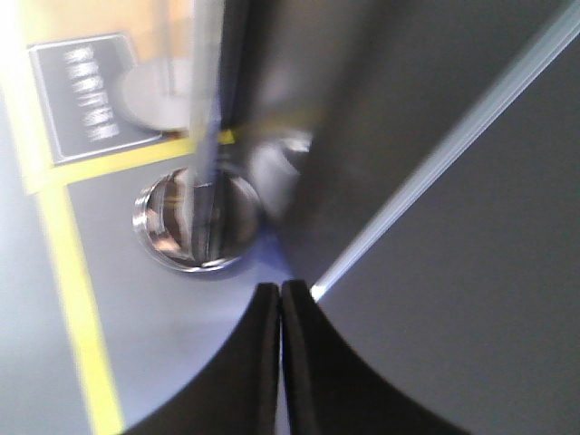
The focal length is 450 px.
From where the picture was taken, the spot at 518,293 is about 42.8 cm away.
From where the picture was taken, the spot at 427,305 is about 61.2 cm away.
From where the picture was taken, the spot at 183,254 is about 122.6 cm away.
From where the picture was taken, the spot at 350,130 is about 72.1 cm away.
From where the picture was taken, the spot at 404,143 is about 58.7 cm away.
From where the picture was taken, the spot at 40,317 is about 98.9 cm away.
